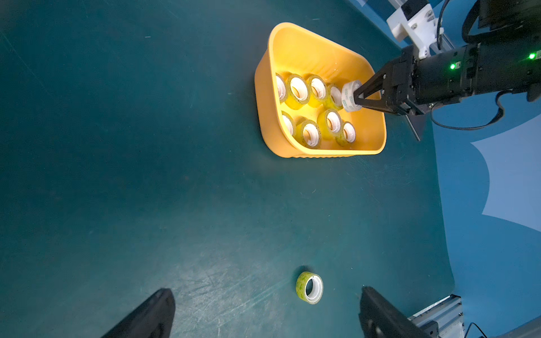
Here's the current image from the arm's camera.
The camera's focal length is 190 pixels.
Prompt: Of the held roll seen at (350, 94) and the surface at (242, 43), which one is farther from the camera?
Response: the held roll seen at (350, 94)

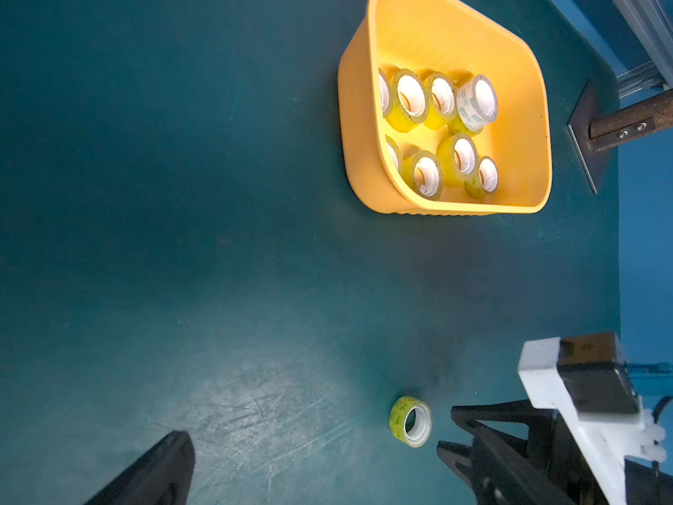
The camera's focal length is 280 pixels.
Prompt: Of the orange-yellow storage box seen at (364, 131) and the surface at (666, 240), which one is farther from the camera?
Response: the surface at (666, 240)

